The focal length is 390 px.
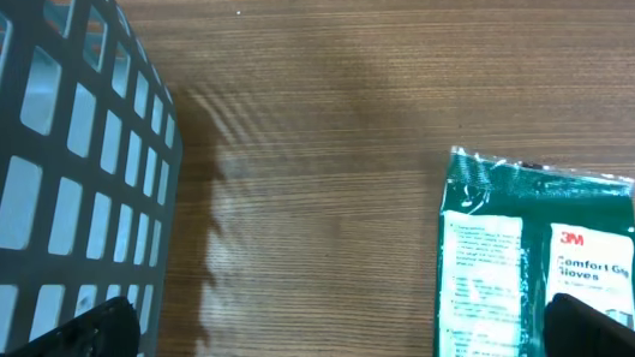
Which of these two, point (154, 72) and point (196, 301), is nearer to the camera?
point (154, 72)

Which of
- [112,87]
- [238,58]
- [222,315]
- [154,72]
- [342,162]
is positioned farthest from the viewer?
[238,58]

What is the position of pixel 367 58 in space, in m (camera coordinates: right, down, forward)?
(0.041, -0.097, 0.313)

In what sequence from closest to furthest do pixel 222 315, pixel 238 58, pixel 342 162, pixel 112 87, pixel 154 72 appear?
pixel 112 87
pixel 154 72
pixel 222 315
pixel 342 162
pixel 238 58

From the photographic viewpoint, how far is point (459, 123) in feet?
0.961

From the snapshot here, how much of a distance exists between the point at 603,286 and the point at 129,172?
0.293m

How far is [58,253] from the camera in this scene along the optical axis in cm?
14.5

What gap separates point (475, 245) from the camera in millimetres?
253

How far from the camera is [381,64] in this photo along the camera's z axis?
0.311 m

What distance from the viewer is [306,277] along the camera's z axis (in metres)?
0.270

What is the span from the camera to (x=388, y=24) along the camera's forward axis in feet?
1.053

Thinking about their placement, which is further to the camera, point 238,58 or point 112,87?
point 238,58

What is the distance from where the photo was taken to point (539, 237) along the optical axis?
0.822 ft

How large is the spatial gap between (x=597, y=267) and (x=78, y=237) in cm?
29.3

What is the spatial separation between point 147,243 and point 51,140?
104 mm

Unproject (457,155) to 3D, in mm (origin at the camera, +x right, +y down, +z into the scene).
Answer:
(105, -17, 283)

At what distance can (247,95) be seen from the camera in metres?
0.311

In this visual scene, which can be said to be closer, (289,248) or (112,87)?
(112,87)

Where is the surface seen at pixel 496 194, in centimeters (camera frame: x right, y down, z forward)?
(12.5, 1.1, 26.4)

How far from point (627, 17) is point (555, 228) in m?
0.205

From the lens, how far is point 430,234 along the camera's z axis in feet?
0.891

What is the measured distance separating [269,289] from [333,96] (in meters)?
0.151

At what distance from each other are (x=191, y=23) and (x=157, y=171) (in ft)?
0.514
